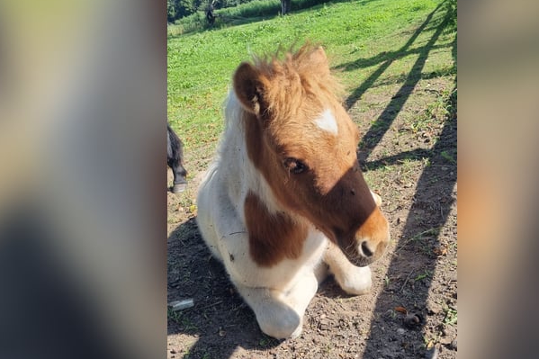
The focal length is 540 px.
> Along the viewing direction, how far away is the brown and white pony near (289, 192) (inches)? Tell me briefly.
It's 43.0 inches away.
